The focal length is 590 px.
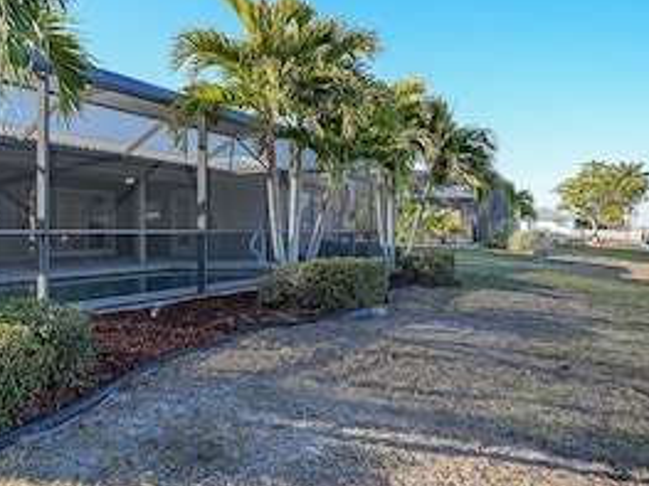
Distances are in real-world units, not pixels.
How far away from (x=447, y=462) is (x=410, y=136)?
35.8 feet

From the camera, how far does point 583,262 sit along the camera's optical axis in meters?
24.3

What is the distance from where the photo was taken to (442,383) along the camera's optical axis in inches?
214

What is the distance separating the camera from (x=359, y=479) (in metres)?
3.26

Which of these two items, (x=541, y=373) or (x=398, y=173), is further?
(x=398, y=173)

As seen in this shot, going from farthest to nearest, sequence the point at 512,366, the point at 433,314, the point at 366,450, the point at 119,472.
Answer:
the point at 433,314
the point at 512,366
the point at 366,450
the point at 119,472

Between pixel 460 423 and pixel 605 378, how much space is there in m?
2.36

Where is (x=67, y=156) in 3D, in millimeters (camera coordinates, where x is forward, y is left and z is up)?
(11421, 5365, 1794)

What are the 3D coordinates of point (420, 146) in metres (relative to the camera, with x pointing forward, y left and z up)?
(15.04, -2.09, 2.31)

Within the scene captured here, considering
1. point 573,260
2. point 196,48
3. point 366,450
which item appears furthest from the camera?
point 573,260

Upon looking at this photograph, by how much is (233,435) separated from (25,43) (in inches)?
106

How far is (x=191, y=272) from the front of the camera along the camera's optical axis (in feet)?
43.2

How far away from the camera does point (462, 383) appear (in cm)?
548

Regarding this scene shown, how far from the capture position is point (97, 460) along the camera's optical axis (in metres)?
3.08

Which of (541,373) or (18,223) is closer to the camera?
(541,373)

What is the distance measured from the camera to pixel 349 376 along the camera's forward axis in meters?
5.41

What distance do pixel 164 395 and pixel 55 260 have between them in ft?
38.3

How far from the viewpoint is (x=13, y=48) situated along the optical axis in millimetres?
3170

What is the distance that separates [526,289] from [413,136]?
4.08m

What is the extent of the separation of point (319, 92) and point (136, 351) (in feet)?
15.8

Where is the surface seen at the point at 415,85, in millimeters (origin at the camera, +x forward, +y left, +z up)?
(14734, -1935, 3719)

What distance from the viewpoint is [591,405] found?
5.15 meters
